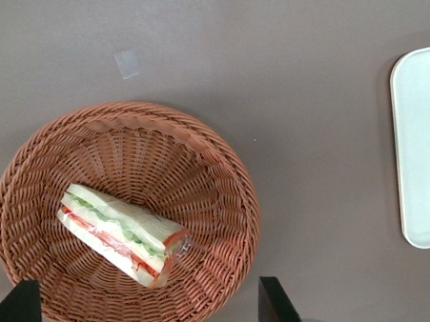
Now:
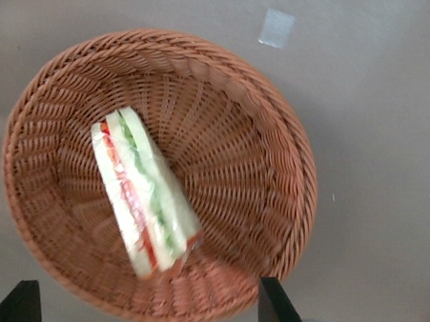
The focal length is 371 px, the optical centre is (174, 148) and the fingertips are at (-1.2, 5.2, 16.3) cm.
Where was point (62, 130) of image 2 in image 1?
[41, 233]
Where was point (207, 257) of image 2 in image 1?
[205, 244]
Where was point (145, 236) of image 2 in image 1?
[135, 258]
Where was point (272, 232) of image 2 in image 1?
[230, 194]
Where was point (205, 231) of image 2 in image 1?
[189, 228]
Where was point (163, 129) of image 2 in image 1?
[105, 180]
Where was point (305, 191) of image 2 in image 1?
[223, 152]
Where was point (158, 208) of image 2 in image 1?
[131, 234]
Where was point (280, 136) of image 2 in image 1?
[179, 130]
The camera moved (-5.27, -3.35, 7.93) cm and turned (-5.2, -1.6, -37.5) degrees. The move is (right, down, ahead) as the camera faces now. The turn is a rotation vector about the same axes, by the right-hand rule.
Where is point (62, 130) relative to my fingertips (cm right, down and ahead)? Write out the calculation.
In image 1: (41, 233)
Lens distortion: small
Corrected for the turn = (41, 233) rotated by (5.2, 1.6, 37.5) degrees = (39, 107)
Disparity in x = 39 - 62 = -23 px
Pixels from centre = 39 - 174 = -135 px
Depth = (focal length × move right - pixels from centre × move ahead) / disparity = (371 × (-5.27) - (-135) × 7.93) / (-23) = (-1955.17 - (-1070.55)) / (-23) = -884.62 / (-23) = 38.5 cm
Right of the camera = (x - centre x) × depth / focal length = (62 - 174) × 38.5 / 371 = -11.6 cm
Down from the camera = (y - centre y) × depth / focal length = (130 - 148) × 38.5 / 371 = -1.9 cm
Offset = (right, down, depth) - fingertips = (-11.6, -1.9, 38.5) - (-1.2, 5.2, 16.3) = (-10.4, -7.1, 22.2) cm
If I closed now, would that point be between the fingertips? no
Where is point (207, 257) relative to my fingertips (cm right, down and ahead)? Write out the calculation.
In image 1: (205, 244)
Lens distortion: small
Corrected for the turn = (205, 244) rotated by (5.2, 1.6, 37.5) degrees = (161, 213)
Disparity in x = 161 - 207 = -46 px
Pixels from centre = 161 - 174 = -13 px
Depth = (focal length × move right - pixels from centre × move ahead) / disparity = (371 × (-5.27) - (-13) × 7.93) / (-46) = (-1955.17 - (-103.09)) / (-46) = -1852.08 / (-46) = 40.3 cm
Right of the camera = (x - centre x) × depth / focal length = (207 - 174) × 40.3 / 371 = 3.6 cm
Down from the camera = (y - centre y) × depth / focal length = (257 - 148) × 40.3 / 371 = 11.8 cm
Offset = (right, down, depth) - fingertips = (3.6, 11.8, 40.3) - (-1.2, 5.2, 16.3) = (4.8, 6.6, 24.0) cm
If I closed now, would that point be between the fingertips? no
